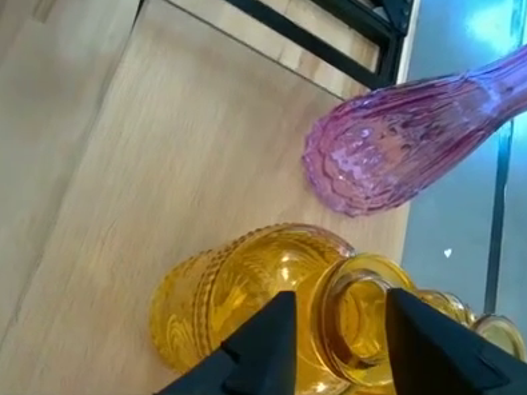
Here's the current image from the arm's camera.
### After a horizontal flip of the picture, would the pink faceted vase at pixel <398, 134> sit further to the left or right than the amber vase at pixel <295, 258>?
Left.

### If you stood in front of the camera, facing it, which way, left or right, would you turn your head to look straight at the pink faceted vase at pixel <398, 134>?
Left.

